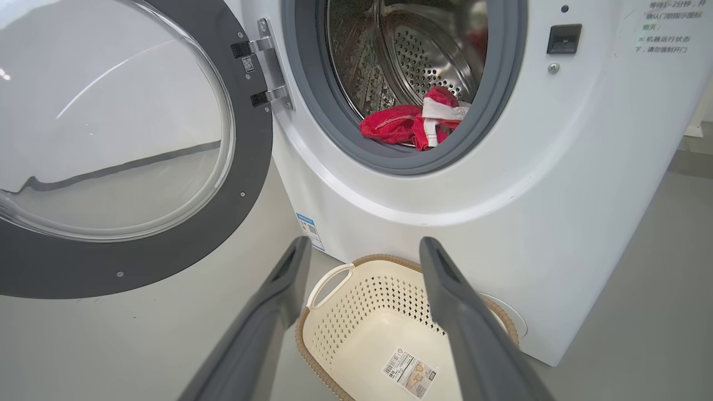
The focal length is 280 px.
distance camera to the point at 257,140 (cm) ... 48
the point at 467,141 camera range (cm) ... 32
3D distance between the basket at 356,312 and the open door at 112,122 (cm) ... 49
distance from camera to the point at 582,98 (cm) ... 23
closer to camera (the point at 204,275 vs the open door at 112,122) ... open door at 112,122
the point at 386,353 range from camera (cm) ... 49
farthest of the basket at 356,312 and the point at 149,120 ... basket at 356,312
